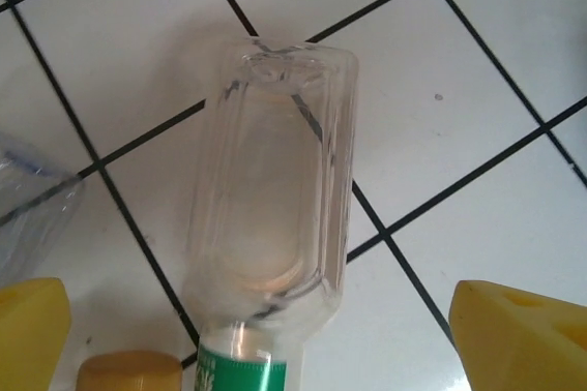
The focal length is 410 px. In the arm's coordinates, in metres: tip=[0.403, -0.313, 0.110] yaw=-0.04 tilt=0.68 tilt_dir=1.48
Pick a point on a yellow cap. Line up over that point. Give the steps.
Yellow cap: at (129, 373)
Spot straight below the gripper: (249, 269)
Gap right in the picture ≈ -0.045 m
Gap up in the picture ≈ -0.034 m
Picture right, in the arm's axes = (cos(yaw), sin(yaw)) = (cos(-0.04), sin(-0.04)) = (0.999, -0.040)
Picture up, in the arm's axes = (-sin(yaw), cos(yaw)) = (0.040, 0.999)
Move = gap right × picture right + gap up × picture up = -0.045 × (0.999, -0.040) + (-0.034) × (0.040, 0.999) = (-0.046, -0.032) m
New position = tip + move = (0.403, -0.313) + (-0.046, -0.032) = (0.357, -0.345) m
Length of the move = √((-0.046)² + (-0.032)²) = 0.056 m
Lined up before moving (within 0.02 m)? 0.056 ≥ 0.02, so no
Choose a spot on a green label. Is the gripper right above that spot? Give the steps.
Green label: at (240, 377)
Spot straight below the gripper: (249, 269)
Gap right in the picture ≈ -0.005 m
Gap up in the picture ≈ -0.032 m
Picture right, in the arm's axes = (cos(yaw), sin(yaw)) = (cos(-0.04), sin(-0.04)) = (0.999, -0.040)
Picture up, in the arm's axes = (-sin(yaw), cos(yaw)) = (0.040, 0.999)
Move = gap right × picture right + gap up × picture up = -0.005 × (0.999, -0.040) + (-0.032) × (0.040, 0.999) = (-0.006, -0.032) m
New position = tip + move = (0.403, -0.313) + (-0.006, -0.032) = (0.397, -0.345) m
Length of the move = √((-0.006)² + (-0.032)²) = 0.033 m
Lined up (within 0.02 m)? 0.033 ≥ 0.02, so no
